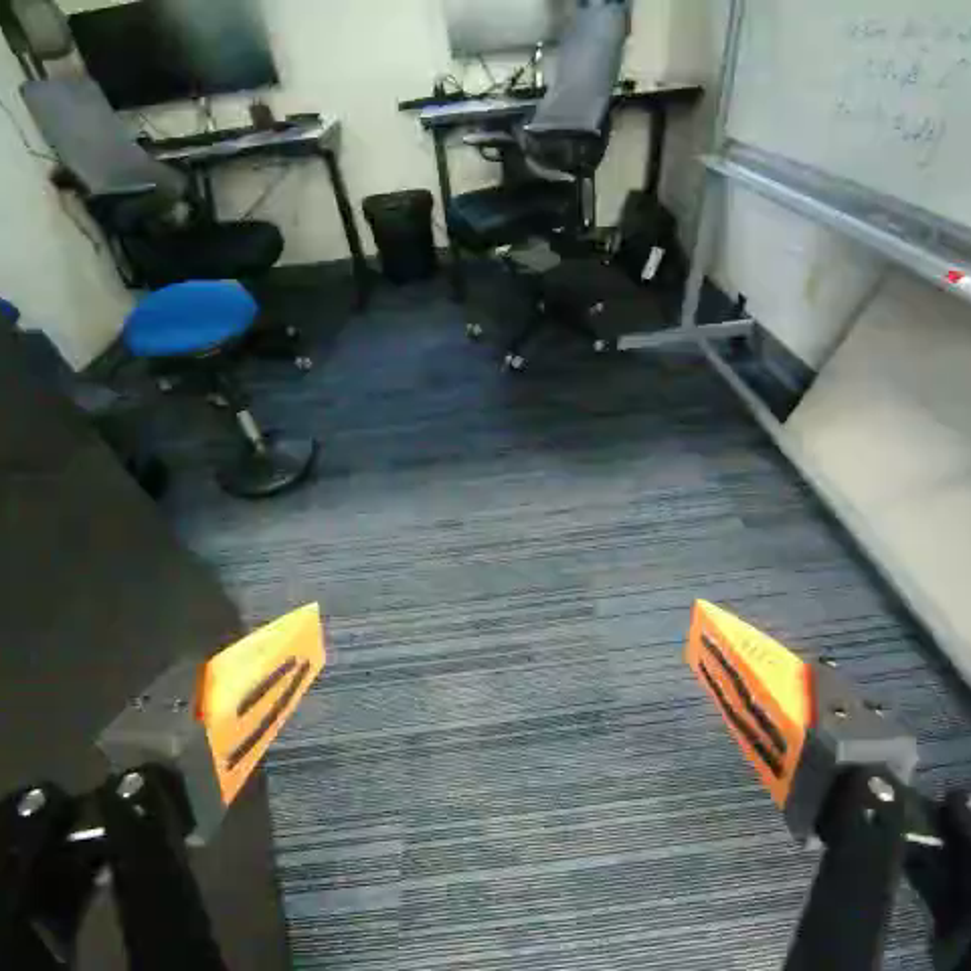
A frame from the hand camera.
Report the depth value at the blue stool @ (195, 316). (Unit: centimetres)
117.6 centimetres.
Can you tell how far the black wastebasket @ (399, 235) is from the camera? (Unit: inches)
101.5 inches.
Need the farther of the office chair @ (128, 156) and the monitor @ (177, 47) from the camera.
The monitor.
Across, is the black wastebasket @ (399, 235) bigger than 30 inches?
No.
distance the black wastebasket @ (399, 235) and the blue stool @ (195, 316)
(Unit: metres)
1.729 metres.
